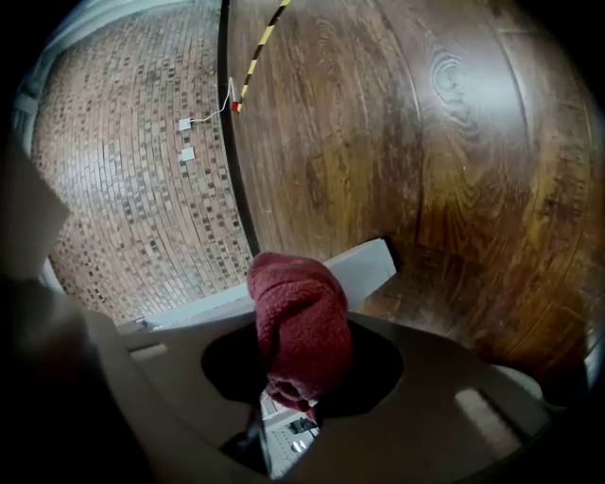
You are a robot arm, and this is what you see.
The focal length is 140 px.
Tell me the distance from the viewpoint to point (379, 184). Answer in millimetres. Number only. 172
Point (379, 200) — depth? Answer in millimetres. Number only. 180
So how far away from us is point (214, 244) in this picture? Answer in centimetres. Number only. 110.9
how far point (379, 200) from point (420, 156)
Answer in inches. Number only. 3.0
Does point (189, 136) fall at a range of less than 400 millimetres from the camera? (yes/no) no
